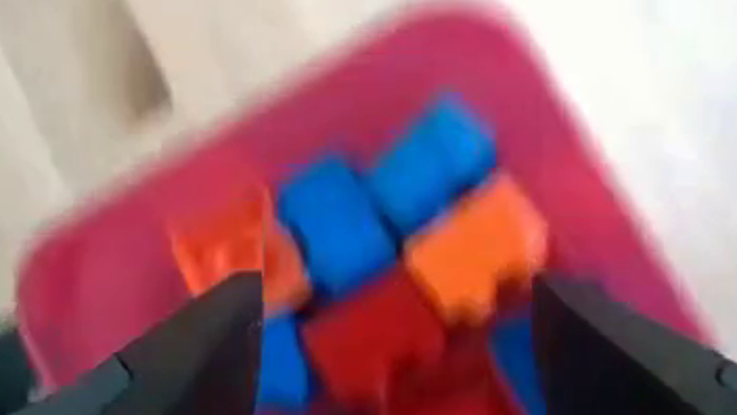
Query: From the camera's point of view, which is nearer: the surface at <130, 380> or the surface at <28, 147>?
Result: the surface at <130, 380>
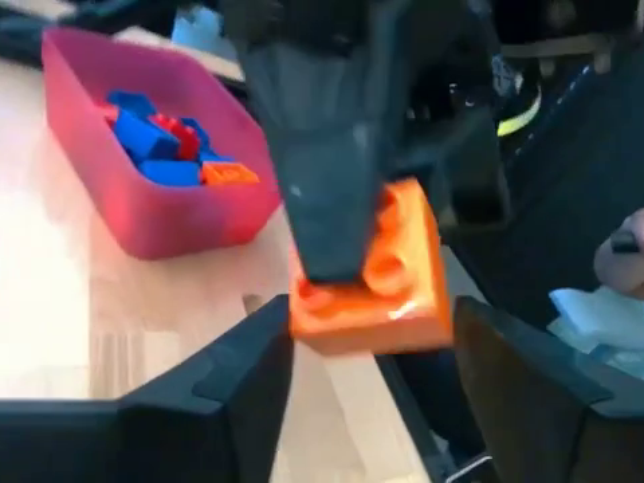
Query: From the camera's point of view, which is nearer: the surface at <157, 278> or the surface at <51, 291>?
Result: the surface at <51, 291>
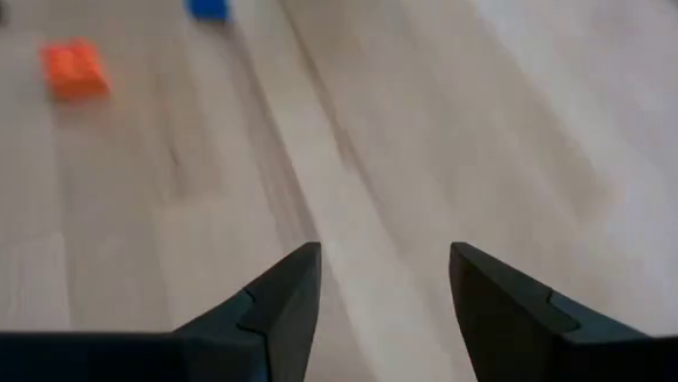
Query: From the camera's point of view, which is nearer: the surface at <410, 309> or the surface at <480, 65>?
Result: the surface at <410, 309>
